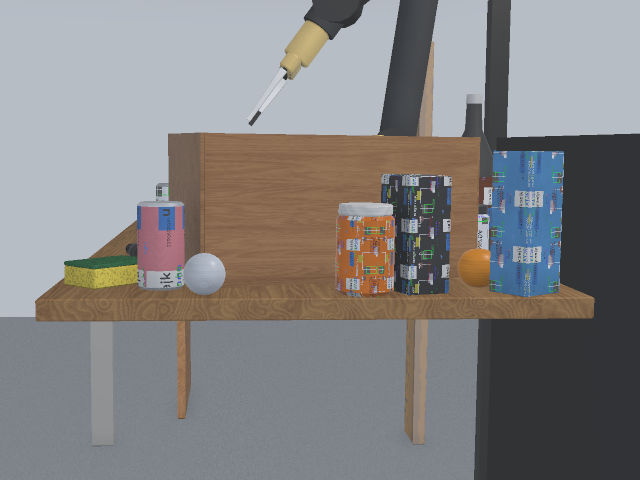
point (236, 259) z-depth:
1.35 meters
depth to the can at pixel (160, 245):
1.31 meters
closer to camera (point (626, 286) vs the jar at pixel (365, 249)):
the jar at pixel (365, 249)
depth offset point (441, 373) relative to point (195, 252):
3.20 meters
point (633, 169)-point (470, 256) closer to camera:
point (470, 256)
